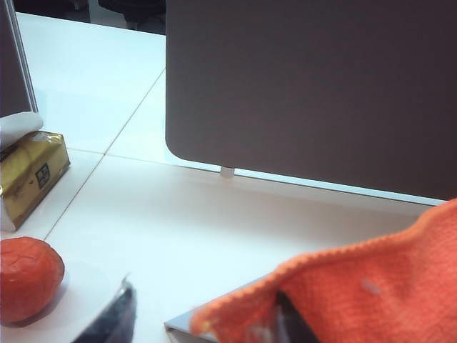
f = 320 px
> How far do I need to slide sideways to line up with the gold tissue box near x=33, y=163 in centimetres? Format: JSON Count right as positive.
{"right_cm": -24.0}
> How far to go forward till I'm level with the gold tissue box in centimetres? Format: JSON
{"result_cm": 28.9}
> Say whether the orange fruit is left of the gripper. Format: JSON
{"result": true}
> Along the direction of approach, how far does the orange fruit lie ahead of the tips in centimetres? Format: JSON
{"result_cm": 13.7}
